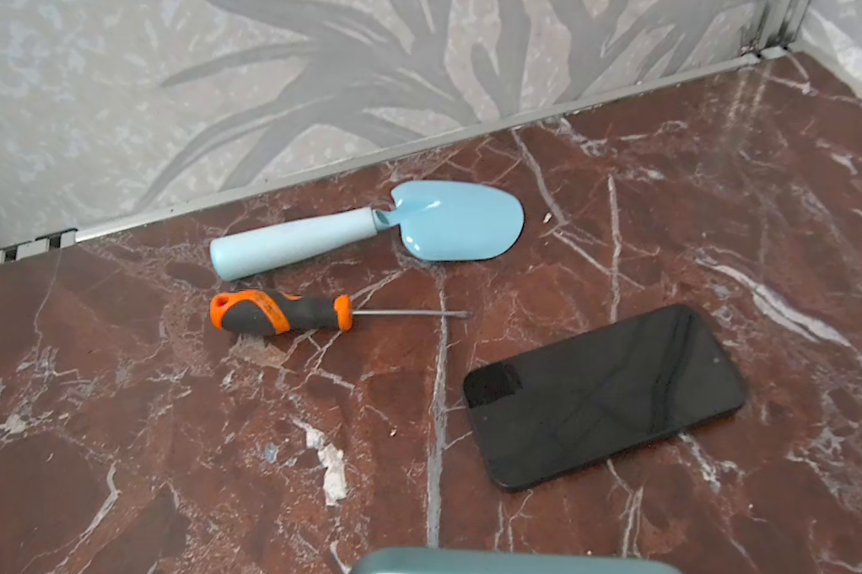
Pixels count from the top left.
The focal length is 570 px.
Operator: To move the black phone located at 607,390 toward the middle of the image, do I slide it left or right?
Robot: Left.
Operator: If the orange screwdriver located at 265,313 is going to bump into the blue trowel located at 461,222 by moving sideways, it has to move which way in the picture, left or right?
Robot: Right.
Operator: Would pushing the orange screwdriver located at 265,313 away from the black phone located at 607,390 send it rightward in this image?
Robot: No.
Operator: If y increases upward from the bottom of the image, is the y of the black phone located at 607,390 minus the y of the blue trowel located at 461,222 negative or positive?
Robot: Negative.
